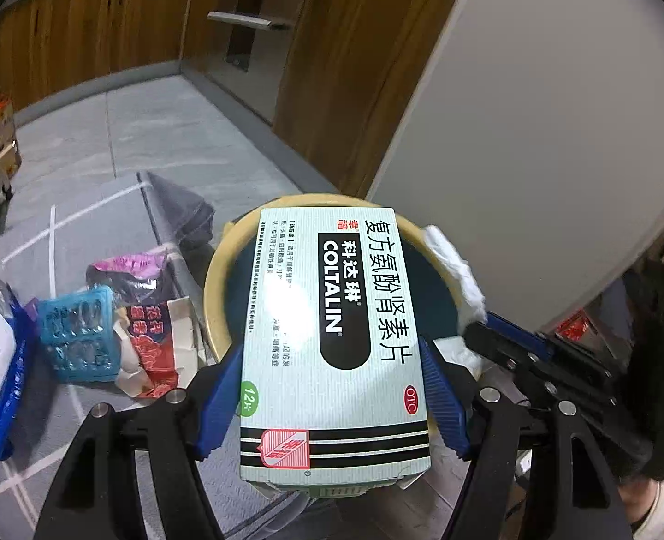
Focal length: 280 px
20 cm — is pixel (369, 289) closer than that to the camera? Return a boolean.
True
Distance, pixel (273, 277) to pixel (369, 289)? Roughly is fine.
4 cm
Tell me: pixel (165, 216) or pixel (273, 277), which is nearer the camera?
Pixel (273, 277)
Depth check: is pixel (365, 399) in front of pixel (235, 226) from the camera's point of view? Return a boolean.
True
How far would I have to move to get from pixel (235, 226) to pixel (165, 216) in a straight line? Roughly is fine.
11 cm
Relative to the camera, is pixel (350, 96) nearer than pixel (393, 403)? Return a boolean.
False
Can you estimate how far pixel (365, 399) is from pixel (393, 403)? Roughly is fine.
1 cm
